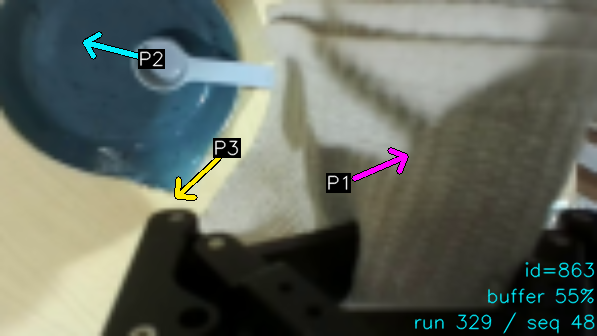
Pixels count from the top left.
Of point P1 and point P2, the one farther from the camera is point P2.
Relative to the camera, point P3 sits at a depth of 45.6 cm.
